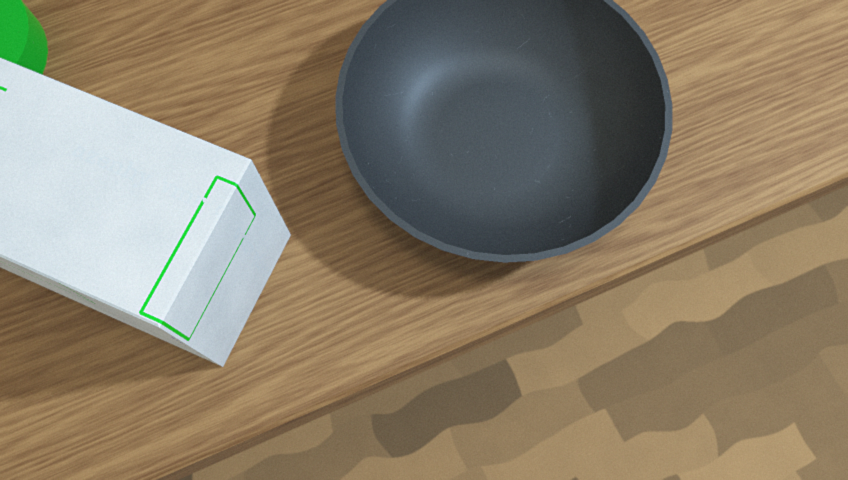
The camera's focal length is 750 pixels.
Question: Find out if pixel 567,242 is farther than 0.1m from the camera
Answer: Yes.

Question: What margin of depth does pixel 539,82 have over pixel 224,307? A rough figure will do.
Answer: 0.06m.

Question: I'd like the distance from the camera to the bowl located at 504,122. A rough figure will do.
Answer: 0.35m.

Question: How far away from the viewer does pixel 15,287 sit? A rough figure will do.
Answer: 0.33m.

